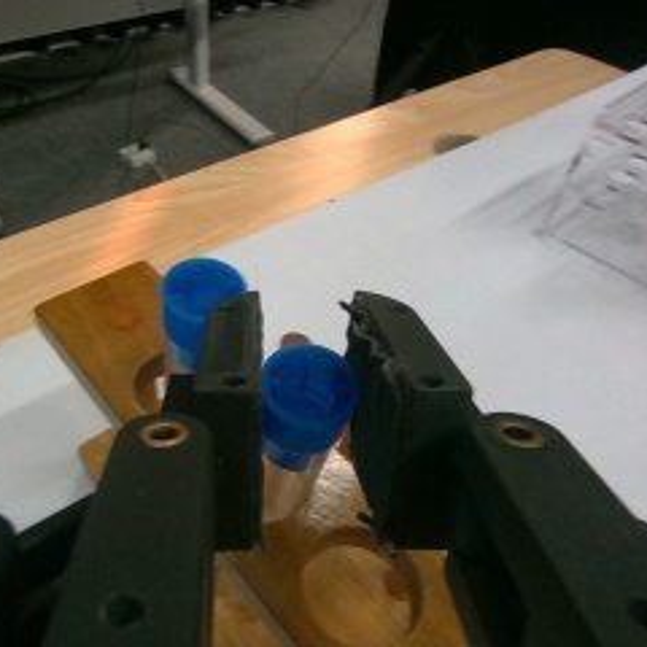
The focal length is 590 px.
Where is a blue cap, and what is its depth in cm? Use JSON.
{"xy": [308, 378], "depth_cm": 8.7}
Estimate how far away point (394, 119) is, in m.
0.46
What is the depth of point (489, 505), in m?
0.06
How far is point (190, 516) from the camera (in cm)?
5.7
